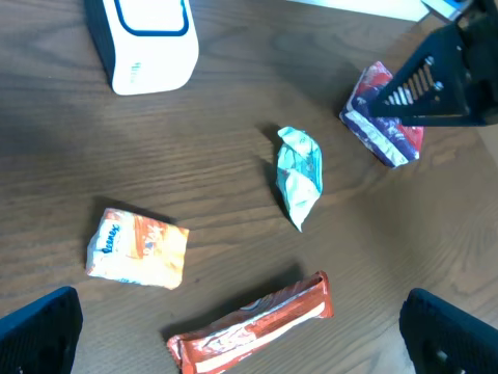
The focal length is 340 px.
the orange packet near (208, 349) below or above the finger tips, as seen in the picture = below
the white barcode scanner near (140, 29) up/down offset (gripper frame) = up: 67 mm
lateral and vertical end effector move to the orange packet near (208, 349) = left: 26 mm / down: 172 mm
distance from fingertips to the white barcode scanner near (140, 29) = 292 mm
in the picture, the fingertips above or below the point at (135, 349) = above
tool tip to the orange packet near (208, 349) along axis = 121 mm
